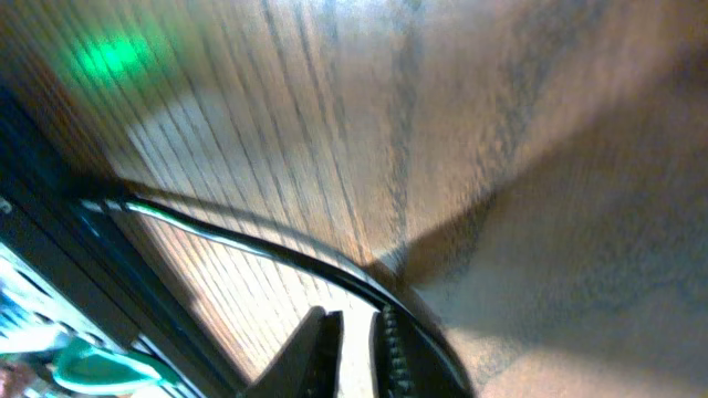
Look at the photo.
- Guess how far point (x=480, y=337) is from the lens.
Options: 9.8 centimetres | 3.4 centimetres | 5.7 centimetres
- 9.8 centimetres
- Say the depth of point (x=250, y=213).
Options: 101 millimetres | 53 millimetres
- 101 millimetres
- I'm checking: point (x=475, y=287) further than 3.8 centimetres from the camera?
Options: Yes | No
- Yes
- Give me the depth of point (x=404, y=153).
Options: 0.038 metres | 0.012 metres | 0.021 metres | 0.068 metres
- 0.068 metres
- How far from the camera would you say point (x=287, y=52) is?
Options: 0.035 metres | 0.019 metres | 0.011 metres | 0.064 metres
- 0.064 metres
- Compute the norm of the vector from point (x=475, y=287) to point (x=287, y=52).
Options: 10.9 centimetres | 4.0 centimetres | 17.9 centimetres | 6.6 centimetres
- 6.6 centimetres
